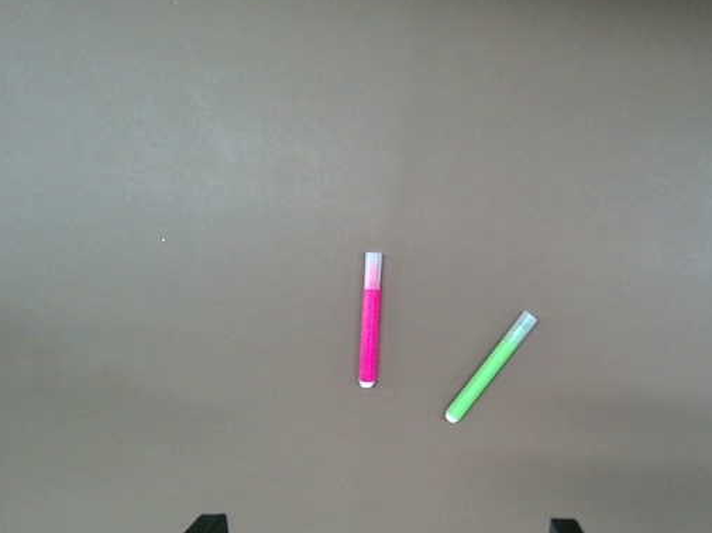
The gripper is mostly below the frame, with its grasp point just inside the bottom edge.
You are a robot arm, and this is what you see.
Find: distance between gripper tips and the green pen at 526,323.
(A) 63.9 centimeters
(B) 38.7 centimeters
B

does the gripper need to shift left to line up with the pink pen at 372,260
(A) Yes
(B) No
A

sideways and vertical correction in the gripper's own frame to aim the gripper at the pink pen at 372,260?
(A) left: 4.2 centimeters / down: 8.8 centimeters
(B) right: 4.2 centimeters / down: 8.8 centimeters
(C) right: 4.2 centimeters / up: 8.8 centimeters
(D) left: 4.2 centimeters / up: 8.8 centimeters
D

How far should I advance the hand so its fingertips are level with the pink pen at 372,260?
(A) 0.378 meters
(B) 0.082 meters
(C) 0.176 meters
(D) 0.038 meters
A

